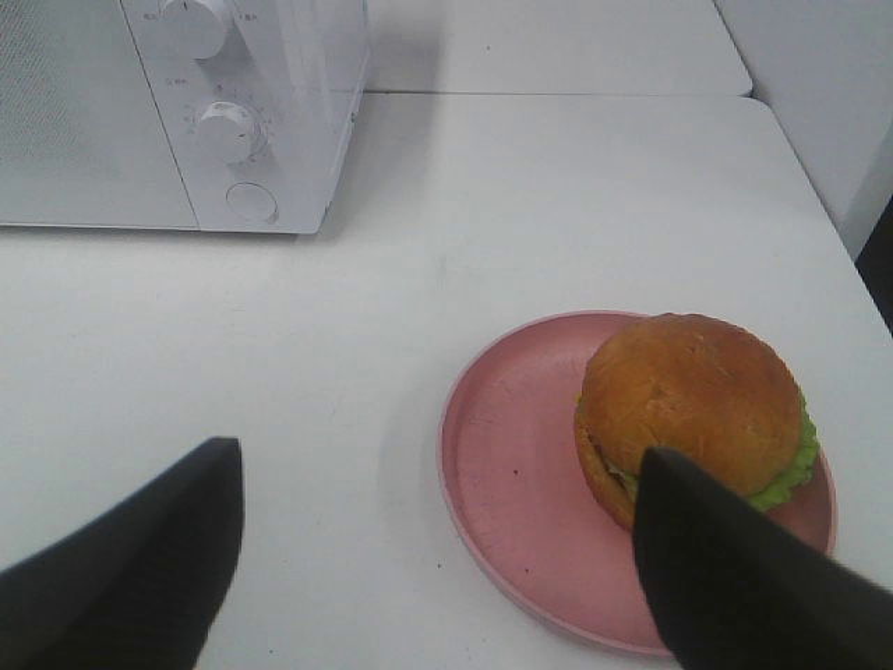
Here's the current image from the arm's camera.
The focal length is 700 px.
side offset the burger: right: 113 millimetres
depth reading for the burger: 312 millimetres
